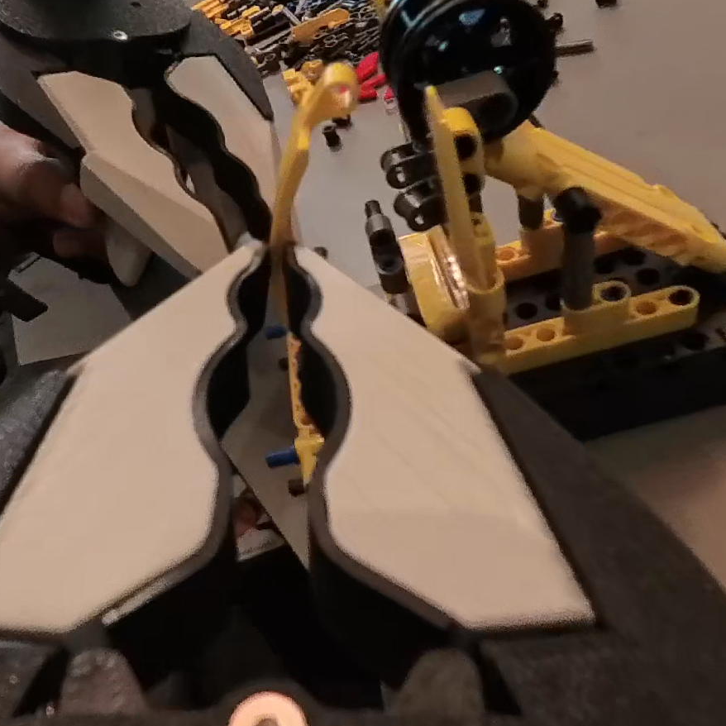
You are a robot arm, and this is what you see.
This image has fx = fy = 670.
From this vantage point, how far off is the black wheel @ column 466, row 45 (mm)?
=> approximately 131 millimetres
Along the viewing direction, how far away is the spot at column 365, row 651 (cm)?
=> approximately 8 centimetres
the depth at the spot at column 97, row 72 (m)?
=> approximately 0.22 metres
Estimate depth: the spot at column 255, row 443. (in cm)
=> approximately 23 centimetres
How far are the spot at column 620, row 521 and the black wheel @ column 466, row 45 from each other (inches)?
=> approximately 4 inches
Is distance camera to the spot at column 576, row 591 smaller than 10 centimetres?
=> yes
